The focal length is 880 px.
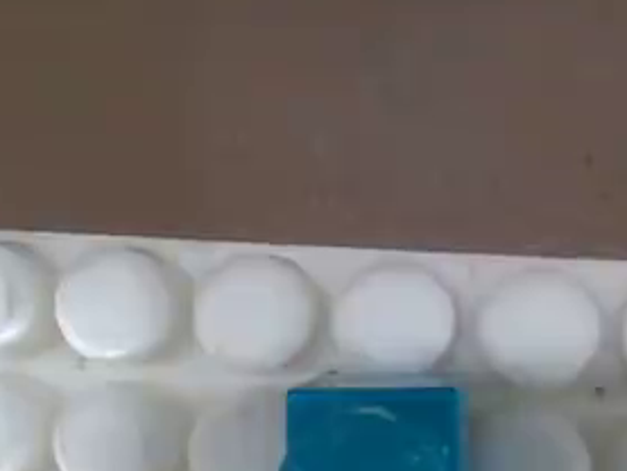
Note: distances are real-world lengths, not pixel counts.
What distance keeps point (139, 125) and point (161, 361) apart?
0.224ft

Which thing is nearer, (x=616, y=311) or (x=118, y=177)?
(x=616, y=311)

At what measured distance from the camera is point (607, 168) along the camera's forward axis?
0.709 feet

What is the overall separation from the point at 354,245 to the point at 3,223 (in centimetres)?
9.5

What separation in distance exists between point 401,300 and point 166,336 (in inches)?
2.12

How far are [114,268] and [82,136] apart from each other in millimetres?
56

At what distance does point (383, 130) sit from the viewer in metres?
0.228

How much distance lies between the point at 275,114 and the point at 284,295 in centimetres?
5.9

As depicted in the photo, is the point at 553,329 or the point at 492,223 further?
the point at 492,223

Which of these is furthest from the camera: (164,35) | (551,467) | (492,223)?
(164,35)

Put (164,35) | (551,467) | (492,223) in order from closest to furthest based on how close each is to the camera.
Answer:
(551,467), (492,223), (164,35)

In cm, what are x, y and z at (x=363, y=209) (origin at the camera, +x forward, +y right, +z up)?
(22.8, 1.3, 0.6)

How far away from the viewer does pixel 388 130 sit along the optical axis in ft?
0.749

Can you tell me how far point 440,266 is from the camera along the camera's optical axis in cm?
19.5

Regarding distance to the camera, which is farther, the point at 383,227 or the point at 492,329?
the point at 383,227

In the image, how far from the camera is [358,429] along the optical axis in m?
0.128

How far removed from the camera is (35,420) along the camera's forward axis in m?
0.208

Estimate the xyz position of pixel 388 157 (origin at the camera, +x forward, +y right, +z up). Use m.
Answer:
(0.228, 0.019, 0.019)

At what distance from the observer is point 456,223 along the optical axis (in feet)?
0.731

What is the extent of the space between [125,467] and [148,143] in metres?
0.086

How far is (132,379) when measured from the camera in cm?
20.7

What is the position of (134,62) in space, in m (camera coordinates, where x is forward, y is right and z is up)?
(0.244, -0.045, 0.044)

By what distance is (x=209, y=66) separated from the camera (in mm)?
239
